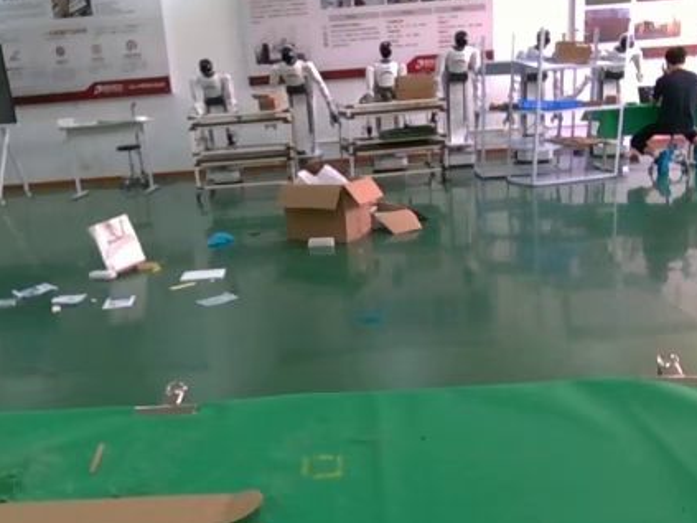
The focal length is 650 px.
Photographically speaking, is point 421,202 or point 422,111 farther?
point 422,111

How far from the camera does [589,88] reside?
6.914 m

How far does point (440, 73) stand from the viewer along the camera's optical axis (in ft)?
23.808

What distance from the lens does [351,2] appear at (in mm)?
7271

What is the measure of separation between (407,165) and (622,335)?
15.367 ft

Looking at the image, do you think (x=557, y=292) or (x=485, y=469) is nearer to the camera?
(x=485, y=469)

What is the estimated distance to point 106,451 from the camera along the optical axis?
0.676 metres

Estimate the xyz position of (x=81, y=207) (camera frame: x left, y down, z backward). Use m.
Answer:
(2.764, -0.561, -6.670)

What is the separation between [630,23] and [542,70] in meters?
1.681

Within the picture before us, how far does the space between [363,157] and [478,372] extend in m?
4.780

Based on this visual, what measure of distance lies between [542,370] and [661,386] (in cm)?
201.6

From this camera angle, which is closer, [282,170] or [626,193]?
[626,193]

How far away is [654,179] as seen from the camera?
676.2 centimetres

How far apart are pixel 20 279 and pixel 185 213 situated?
6.445 feet

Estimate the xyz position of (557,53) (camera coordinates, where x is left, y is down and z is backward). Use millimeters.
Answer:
(-2043, -2026, -6382)

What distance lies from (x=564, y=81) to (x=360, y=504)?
7.048 metres

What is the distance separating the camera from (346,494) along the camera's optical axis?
0.580m

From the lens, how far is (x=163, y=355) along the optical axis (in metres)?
2.965

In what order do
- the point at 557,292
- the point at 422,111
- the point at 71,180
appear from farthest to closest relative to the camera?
the point at 71,180 → the point at 422,111 → the point at 557,292

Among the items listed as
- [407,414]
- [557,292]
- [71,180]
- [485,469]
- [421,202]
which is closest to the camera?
[485,469]

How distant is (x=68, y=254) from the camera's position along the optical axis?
4832 millimetres

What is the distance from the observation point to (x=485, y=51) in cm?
751.0

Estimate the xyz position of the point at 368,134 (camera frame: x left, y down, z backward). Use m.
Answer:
(-0.217, -1.398, -7.211)
